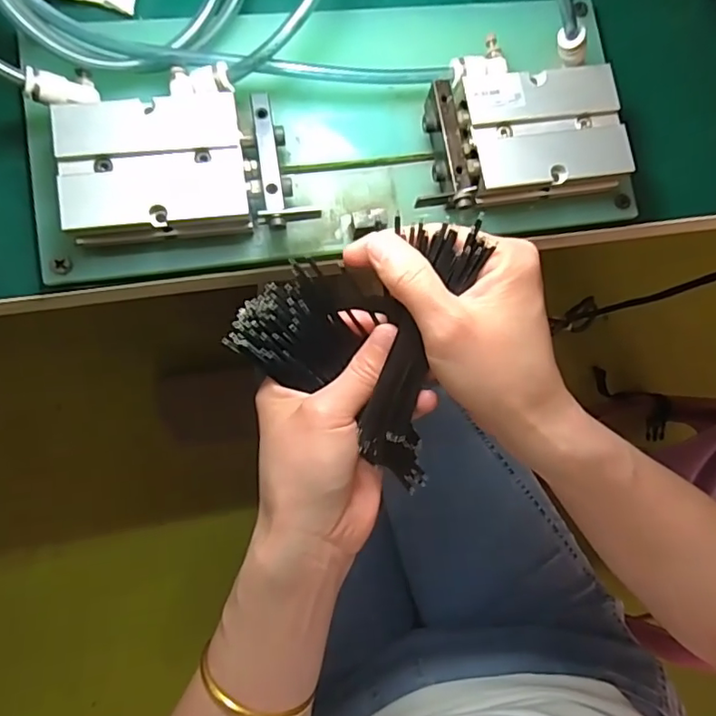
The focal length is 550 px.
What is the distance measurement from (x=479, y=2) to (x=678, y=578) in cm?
31.3

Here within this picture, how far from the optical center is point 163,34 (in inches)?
10.02

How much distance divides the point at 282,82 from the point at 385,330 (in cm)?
12.2

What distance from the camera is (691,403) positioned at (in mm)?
767

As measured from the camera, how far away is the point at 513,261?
8.95 inches

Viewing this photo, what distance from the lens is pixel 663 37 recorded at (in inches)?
12.00

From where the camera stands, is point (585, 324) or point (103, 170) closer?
point (103, 170)

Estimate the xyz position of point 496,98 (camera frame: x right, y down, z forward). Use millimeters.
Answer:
(64, -118, 255)

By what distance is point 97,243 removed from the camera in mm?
247

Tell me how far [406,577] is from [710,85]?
44.8 centimetres

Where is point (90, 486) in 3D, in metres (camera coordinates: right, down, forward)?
(-0.426, 0.208, 0.905)

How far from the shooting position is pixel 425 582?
0.515 m

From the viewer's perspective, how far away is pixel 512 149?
0.253 meters

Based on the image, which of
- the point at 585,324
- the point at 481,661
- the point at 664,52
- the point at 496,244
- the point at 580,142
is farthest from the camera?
the point at 585,324

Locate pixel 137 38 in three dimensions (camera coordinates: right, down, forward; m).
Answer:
(-0.095, -0.138, 0.251)

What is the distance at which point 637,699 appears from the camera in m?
0.382

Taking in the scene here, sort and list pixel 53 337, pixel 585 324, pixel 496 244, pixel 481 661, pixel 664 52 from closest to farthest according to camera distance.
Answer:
pixel 496 244 < pixel 664 52 < pixel 481 661 < pixel 585 324 < pixel 53 337

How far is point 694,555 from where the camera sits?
25.2cm

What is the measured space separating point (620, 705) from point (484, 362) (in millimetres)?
293

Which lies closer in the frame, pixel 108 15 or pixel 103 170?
pixel 103 170

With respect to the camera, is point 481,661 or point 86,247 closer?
point 86,247

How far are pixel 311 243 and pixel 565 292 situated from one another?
716 millimetres

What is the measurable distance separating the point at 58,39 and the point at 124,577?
2.835 feet
